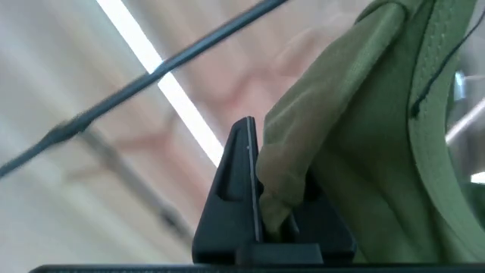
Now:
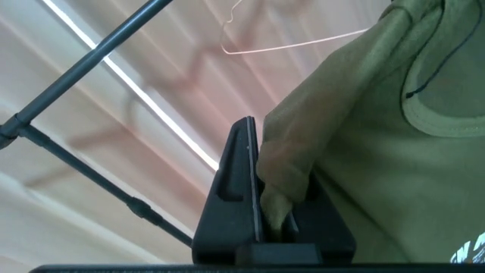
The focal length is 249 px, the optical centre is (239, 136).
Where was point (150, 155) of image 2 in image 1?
[181, 167]
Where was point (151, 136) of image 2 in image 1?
[186, 148]
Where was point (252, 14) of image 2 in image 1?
[303, 47]
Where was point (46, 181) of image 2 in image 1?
[82, 177]
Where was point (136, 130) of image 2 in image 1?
[173, 141]
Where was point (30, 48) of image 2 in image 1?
[95, 54]
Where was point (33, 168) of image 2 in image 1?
[73, 164]
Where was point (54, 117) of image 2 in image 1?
[102, 119]
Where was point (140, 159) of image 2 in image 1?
[171, 169]
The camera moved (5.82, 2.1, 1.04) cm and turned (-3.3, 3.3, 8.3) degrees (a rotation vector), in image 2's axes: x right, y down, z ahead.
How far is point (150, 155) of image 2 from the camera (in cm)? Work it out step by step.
Match in image 1: (181, 167)
Lens distortion: small
Corrected for the turn = (181, 167) rotated by (3.3, -3.3, -8.3) degrees = (170, 162)
Parallax in x = 170 - 150 = 20 px
Pixels from centre = 170 - 239 = -69 px
Depth = (focal length × move right - pixels from centre × move ahead) / parallax = (249 × 5.82 - (-69) × 1.04) / 20 = (1449.18 - (-71.76)) / 20 = 1520.94 / 20 = 76.0 cm
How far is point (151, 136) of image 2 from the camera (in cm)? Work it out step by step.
Match in image 1: (186, 148)
Lens distortion: small
Corrected for the turn = (186, 148) rotated by (3.3, -3.3, -8.3) degrees = (172, 142)
Parallax in x = 172 - 151 = 21 px
Pixels from centre = 172 - 239 = -67 px
Depth = (focal length × move right - pixels from centre × move ahead) / parallax = (249 × 5.82 - (-67) × 1.04) / 21 = (1449.18 - (-69.68)) / 21 = 1518.86 / 21 = 72.3 cm
